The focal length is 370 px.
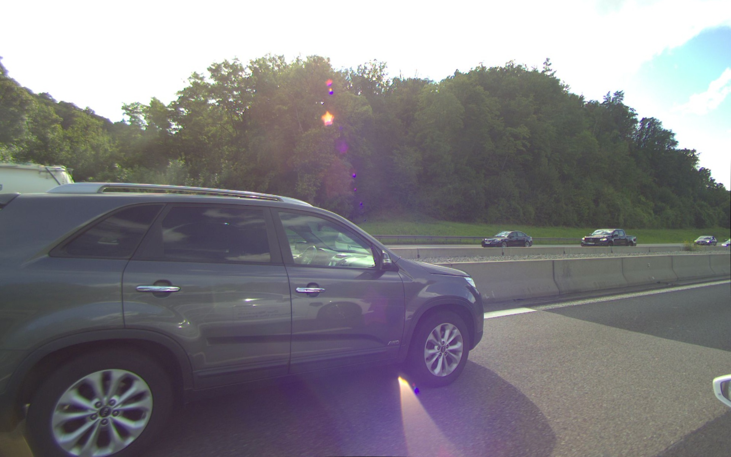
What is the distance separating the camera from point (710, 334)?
18.8 ft

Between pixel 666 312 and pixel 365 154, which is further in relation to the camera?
pixel 365 154

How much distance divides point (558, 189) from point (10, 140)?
8163 cm

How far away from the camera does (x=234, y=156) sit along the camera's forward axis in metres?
48.5

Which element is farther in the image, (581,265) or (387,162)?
(387,162)

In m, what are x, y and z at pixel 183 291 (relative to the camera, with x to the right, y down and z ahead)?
(-1.22, 0.38, 2.47)

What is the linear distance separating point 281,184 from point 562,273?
4009 centimetres

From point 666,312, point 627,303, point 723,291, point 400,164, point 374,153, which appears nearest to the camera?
point 666,312

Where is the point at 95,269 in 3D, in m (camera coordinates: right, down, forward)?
(-1.62, 0.22, 2.23)

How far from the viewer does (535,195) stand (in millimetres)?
68760

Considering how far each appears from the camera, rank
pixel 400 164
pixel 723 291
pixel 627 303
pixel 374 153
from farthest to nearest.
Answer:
pixel 374 153
pixel 400 164
pixel 723 291
pixel 627 303

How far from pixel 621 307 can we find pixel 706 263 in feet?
37.5

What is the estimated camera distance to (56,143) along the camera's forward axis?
1454 inches

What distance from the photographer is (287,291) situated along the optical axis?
9.59 feet

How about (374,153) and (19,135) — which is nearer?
(19,135)

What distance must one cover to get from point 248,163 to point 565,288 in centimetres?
4026

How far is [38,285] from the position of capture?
2.10m

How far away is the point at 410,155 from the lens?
5670 centimetres

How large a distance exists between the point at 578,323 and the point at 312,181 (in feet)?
135

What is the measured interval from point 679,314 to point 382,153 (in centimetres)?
5723

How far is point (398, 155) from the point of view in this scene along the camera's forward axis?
5754cm

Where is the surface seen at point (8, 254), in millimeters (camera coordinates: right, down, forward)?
(-3028, 186, 3157)

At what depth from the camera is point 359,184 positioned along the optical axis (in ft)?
180
